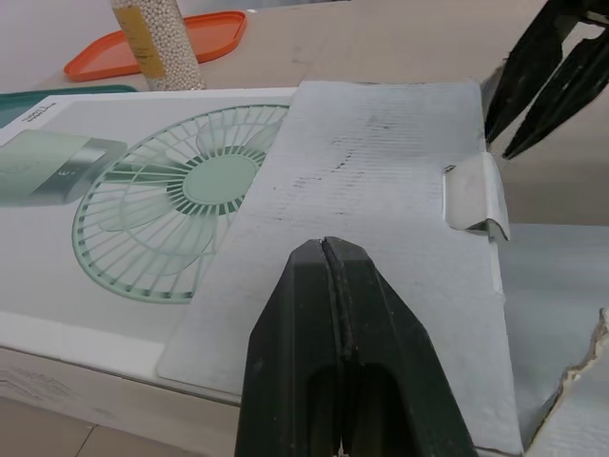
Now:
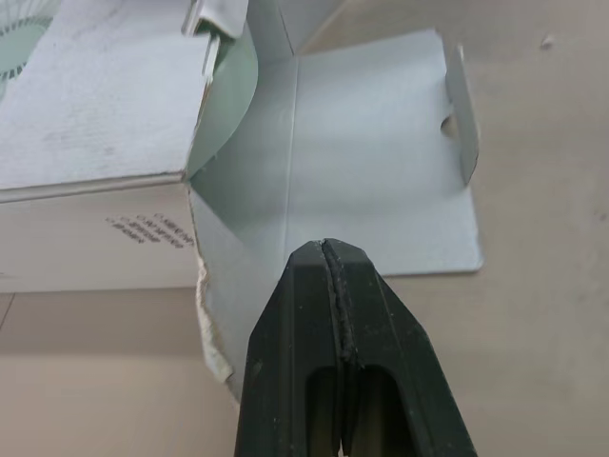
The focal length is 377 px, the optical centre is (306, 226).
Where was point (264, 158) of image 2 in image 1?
hidden
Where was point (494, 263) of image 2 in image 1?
out of view
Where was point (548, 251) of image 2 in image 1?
out of view
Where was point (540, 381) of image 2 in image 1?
out of view
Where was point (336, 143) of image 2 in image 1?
hidden
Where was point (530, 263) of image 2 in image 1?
out of view
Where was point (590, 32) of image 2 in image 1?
out of view
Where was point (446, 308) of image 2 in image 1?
out of view
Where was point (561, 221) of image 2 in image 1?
out of view
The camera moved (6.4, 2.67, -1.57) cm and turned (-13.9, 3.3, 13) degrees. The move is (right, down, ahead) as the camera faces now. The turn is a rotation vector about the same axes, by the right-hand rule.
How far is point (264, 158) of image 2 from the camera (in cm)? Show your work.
Same point in image 1: hidden, so can't triangulate
Depth ≈ 20.0 cm
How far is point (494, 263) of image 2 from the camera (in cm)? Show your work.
Same point in image 1: out of view, so can't triangulate
Depth ≈ 14.4 cm
